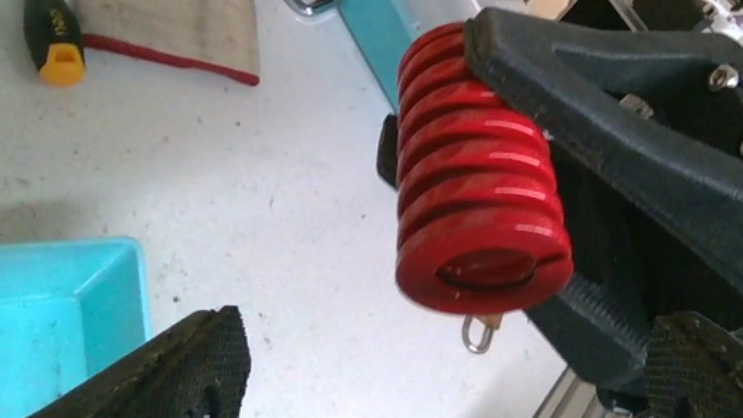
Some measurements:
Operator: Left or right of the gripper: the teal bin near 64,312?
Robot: left
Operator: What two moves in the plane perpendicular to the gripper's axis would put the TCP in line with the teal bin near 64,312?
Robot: 0.209 m to the left, 0.137 m down
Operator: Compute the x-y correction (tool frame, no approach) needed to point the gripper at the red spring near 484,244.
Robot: 0.005 m to the right, 0.020 m up
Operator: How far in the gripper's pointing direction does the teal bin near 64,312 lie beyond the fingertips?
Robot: 0.156 m
